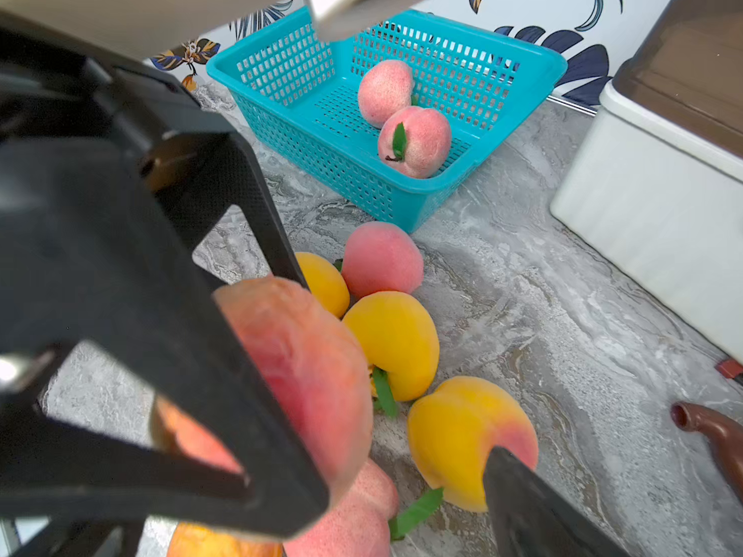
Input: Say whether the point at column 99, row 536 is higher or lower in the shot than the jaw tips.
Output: lower
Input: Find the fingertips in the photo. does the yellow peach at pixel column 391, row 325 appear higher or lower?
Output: higher
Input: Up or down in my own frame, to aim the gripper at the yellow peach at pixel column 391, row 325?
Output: down
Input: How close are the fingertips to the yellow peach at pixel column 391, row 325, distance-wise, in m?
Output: 0.162m
